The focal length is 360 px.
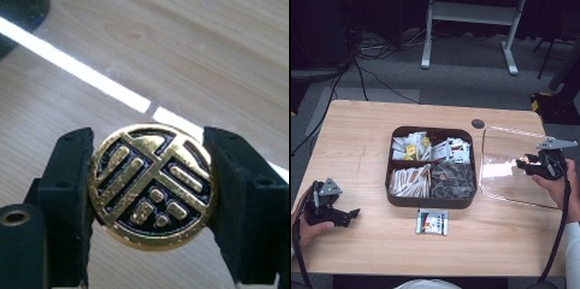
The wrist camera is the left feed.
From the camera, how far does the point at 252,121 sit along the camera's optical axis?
23.3 centimetres

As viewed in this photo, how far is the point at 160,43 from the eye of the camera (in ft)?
0.844

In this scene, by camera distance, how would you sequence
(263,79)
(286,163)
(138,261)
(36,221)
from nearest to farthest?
(36,221) → (138,261) → (286,163) → (263,79)

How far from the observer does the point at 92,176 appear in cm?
9.1

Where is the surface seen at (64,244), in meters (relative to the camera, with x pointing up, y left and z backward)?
(-0.021, 0.017, -0.073)

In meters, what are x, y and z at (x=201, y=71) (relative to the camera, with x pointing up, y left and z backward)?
(0.051, -0.039, -0.248)

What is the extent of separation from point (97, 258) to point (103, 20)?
0.172 metres

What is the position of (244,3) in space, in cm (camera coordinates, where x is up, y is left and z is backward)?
(11.3, -8.0, -28.7)

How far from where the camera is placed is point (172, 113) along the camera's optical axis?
0.229 meters

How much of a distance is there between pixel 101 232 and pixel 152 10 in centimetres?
17.5

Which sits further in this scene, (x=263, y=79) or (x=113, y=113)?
(x=263, y=79)

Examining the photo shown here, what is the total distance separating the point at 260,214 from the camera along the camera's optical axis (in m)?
0.075

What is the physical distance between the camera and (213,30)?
0.269m

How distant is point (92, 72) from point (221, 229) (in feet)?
0.567

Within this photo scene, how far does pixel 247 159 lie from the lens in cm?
8.4

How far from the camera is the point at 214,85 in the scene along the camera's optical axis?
0.798 ft

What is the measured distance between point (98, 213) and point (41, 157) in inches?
4.96

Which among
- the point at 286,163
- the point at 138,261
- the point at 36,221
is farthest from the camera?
the point at 286,163

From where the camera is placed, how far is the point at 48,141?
20.9 cm

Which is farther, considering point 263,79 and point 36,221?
point 263,79

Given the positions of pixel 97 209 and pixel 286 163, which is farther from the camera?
pixel 286 163

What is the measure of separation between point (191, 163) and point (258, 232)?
0.024 metres

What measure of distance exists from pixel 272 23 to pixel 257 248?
0.803 ft
